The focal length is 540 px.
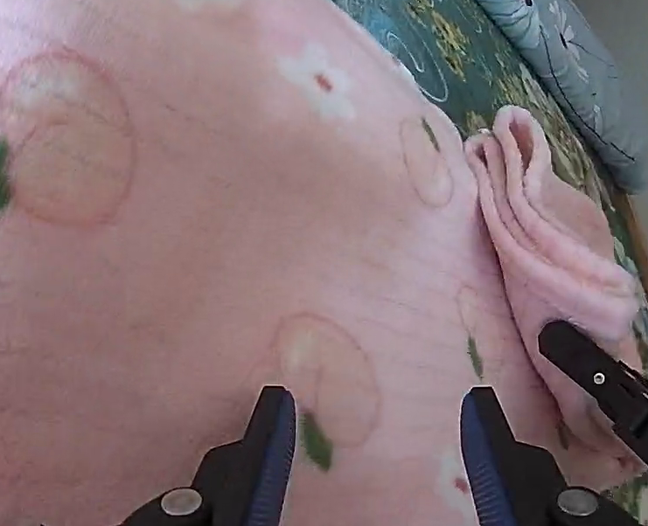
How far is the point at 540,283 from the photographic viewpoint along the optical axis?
238mm

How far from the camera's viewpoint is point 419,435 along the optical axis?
179mm

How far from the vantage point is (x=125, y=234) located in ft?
0.396

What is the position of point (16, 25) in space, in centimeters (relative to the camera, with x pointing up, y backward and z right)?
(5.8, -10.7, -7.7)

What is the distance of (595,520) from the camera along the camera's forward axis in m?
0.067

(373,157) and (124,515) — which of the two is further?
(373,157)

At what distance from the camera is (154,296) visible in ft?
0.401

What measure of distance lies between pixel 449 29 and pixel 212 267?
45.5cm

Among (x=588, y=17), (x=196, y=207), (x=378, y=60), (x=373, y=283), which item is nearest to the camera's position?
(x=196, y=207)

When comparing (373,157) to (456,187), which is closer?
(373,157)

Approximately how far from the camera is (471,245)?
0.833 ft

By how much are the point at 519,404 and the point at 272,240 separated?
15.8 centimetres

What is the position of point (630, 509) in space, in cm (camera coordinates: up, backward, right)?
(-23.3, -40.1, 28.1)

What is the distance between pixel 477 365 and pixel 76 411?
0.175 m

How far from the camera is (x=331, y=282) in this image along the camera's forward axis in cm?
17.2

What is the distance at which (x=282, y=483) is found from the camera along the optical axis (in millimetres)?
97

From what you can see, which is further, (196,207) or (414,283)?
(414,283)

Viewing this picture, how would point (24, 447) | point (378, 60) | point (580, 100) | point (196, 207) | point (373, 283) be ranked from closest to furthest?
point (24, 447) → point (196, 207) → point (373, 283) → point (378, 60) → point (580, 100)

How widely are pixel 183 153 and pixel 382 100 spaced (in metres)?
0.110

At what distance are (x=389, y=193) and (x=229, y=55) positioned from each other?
0.273 feet

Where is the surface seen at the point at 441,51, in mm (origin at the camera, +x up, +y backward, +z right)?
(190, -445, 102)

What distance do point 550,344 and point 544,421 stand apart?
0.048 meters

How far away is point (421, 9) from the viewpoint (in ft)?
1.486
